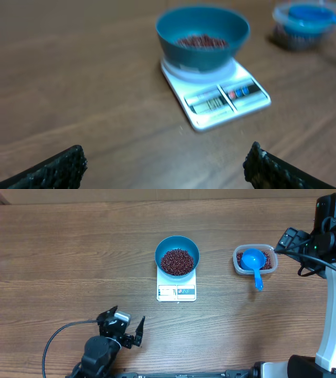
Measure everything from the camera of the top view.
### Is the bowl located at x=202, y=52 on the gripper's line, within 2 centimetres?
No

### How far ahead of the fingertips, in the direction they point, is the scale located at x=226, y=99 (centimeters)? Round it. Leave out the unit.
20

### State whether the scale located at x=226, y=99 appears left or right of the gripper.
right

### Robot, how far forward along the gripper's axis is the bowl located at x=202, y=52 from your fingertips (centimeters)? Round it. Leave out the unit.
19

